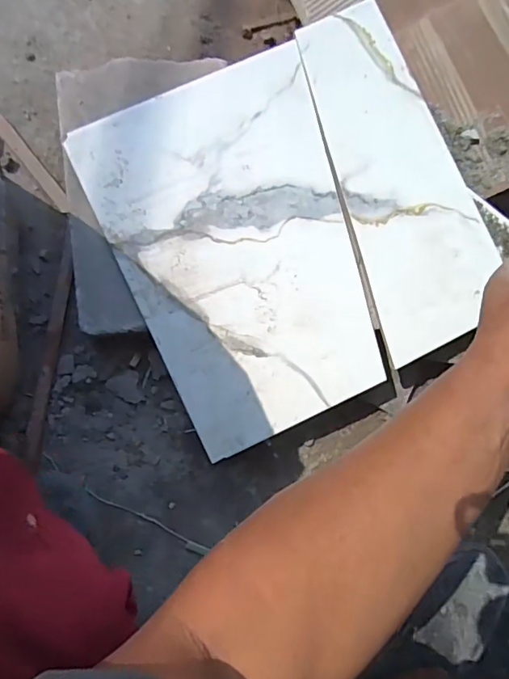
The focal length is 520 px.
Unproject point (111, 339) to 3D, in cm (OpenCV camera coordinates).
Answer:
(-17.4, 0.0, 63.2)

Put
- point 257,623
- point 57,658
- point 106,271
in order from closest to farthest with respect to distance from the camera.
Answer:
point 57,658
point 257,623
point 106,271

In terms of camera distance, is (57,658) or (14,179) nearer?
(57,658)

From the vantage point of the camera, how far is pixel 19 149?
0.621m

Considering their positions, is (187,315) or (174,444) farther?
(174,444)

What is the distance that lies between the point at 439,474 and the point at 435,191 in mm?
422

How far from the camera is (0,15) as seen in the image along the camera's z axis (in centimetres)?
63.0

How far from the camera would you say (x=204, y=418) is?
22.70 inches

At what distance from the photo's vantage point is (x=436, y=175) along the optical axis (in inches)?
23.74

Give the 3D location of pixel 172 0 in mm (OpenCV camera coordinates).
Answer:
(-106, -440, 674)

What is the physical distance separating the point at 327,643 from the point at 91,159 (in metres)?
0.511

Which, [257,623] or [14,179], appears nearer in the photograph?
[257,623]

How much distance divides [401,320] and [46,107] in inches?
19.55

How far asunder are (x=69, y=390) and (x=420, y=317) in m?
0.419

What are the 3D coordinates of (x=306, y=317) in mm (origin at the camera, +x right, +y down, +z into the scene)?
(59, -25, 591)

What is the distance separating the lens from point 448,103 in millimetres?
637

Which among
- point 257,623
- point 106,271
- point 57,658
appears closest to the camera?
point 57,658

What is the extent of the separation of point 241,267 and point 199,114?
0.175m

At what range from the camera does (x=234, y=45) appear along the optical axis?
67.4 cm

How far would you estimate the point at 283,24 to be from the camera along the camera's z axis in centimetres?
67.9

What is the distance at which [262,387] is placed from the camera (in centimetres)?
57.9

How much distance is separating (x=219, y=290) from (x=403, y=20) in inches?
16.39

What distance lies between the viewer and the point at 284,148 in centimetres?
58.6
